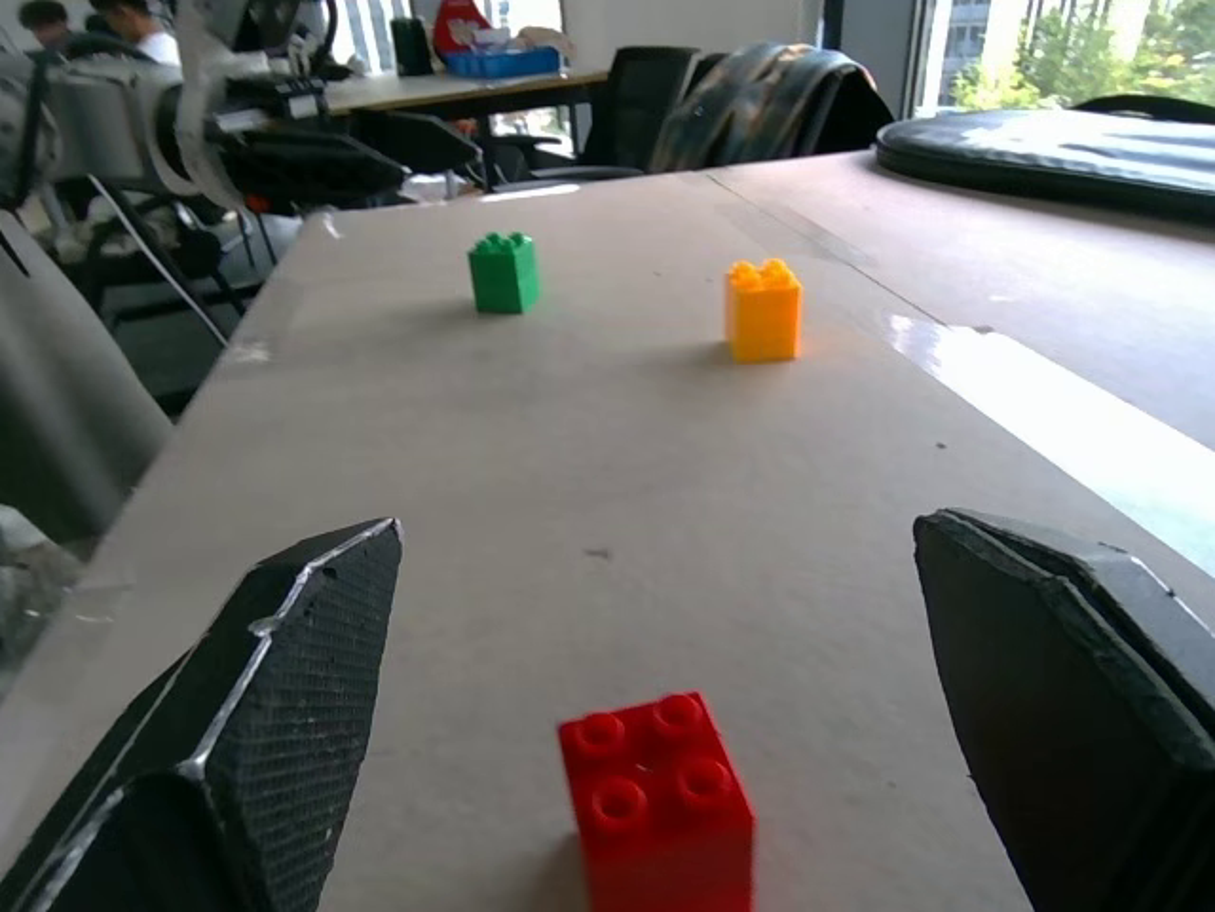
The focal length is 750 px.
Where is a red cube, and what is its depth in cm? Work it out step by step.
Pixel: (657, 798)
Endpoints: (577, 828), (745, 796)
Size in pixels = √((745 − 577)² + (828 − 796)²) = 171 px
Real size ≈ 3.0 cm
Depth = focal length × real size ÷ size in pixels = 750 × 3.0 ÷ 171 = 13.2 cm
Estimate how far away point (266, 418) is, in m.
0.360
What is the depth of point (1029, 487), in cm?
25.5
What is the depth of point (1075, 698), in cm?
6.6
